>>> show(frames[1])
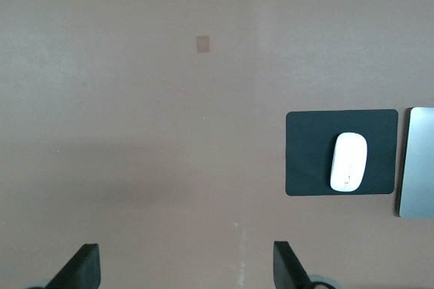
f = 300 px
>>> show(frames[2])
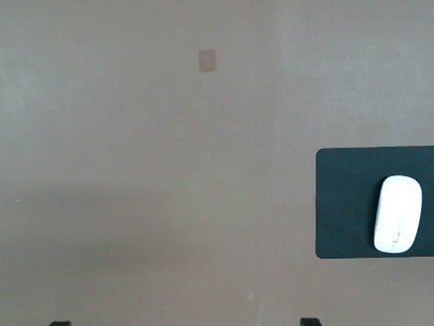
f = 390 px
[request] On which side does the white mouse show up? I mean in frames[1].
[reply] right
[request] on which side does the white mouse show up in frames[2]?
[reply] right
